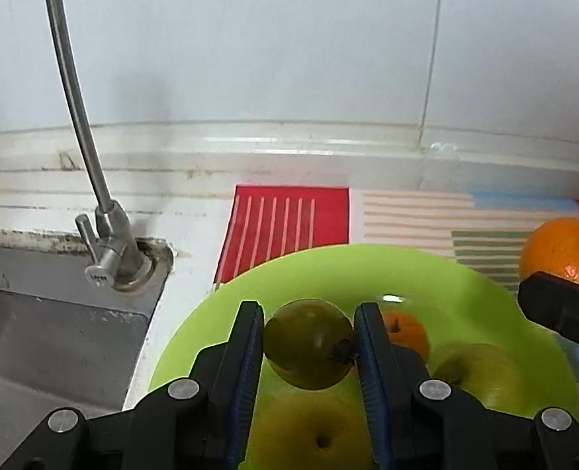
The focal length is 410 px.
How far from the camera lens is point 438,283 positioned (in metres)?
0.237

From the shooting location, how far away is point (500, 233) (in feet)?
0.932

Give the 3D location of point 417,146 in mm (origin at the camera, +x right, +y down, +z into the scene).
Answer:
(102, -70, 308)

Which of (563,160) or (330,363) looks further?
(563,160)

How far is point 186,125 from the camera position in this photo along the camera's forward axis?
31.5 cm

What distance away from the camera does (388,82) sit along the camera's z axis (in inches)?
10.90

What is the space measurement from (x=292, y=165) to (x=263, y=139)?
32 mm

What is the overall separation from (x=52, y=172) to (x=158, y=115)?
127 millimetres

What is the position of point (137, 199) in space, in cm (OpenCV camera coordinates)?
(-13.3, -3.0, 33.6)

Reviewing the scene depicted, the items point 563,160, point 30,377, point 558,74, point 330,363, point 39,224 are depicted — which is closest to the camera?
point 330,363

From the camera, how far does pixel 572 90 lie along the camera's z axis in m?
0.257

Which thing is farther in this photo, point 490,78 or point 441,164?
point 441,164

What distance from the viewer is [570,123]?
10.92 inches

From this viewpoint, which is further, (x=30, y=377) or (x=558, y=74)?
(x=558, y=74)

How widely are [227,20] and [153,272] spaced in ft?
0.622

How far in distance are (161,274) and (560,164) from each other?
1.119 ft

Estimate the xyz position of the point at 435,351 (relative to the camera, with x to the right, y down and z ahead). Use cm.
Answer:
(7.7, 6.3, 20.2)

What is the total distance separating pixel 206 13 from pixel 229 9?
0.018m

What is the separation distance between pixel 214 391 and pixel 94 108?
30.7 centimetres

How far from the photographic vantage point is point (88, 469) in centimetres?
6.1

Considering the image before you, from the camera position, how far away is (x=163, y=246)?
0.300m

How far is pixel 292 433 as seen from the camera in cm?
13.8

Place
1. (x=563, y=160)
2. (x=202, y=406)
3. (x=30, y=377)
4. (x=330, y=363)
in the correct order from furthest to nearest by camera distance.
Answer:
(x=563, y=160)
(x=30, y=377)
(x=330, y=363)
(x=202, y=406)
